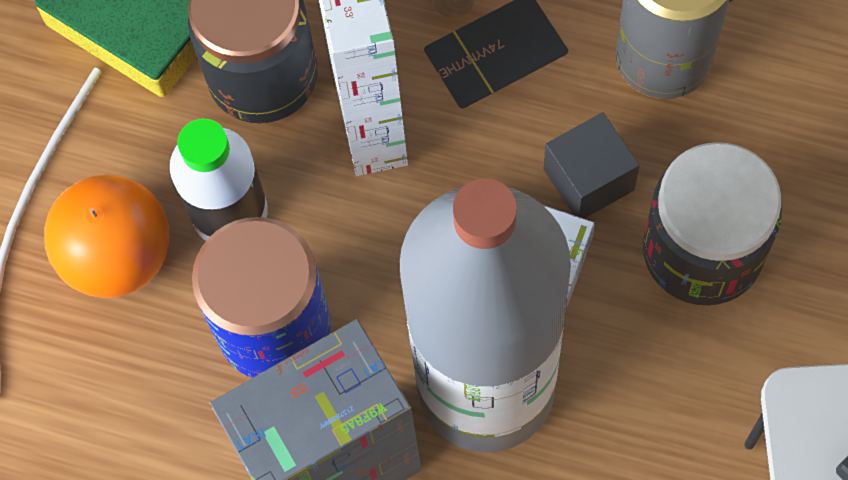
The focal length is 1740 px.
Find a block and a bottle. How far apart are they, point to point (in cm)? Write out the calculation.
Block: pixel (590, 166), depth ≈ 111.3 cm
Bottle: pixel (485, 313), depth ≈ 86.2 cm
Offset in the image plane ≈ 11.3 cm
Depth offset = 111.3 - 86.2 = 25.1 cm
Straight-line distance = √(offset in the image plane² + depth offset²) = √(11.3² + 25.1²) = 27.5 cm
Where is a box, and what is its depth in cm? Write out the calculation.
Location: (323, 415)
Edges: (249, 473), (399, 389)
Size in pixels = √((399 - 249)² + (473 - 389)²) = 172 px
Real size ≈ 9.3 cm
Distance = focal length · real size / size in pixels = 1740 · 9.3 / 172 = 94.1 cm
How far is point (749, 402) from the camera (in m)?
1.100
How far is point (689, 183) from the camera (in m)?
1.050
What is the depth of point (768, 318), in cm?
111.9
